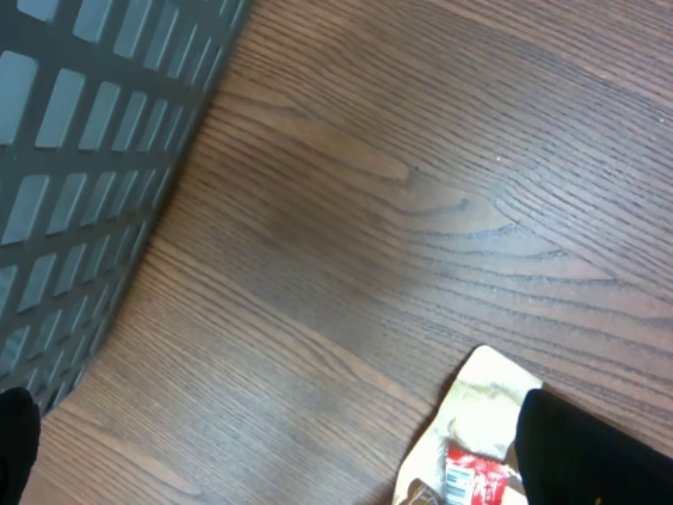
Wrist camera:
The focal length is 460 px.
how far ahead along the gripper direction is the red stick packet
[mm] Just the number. 131
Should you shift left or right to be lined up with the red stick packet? right
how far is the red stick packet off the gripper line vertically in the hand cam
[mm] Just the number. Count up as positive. -186
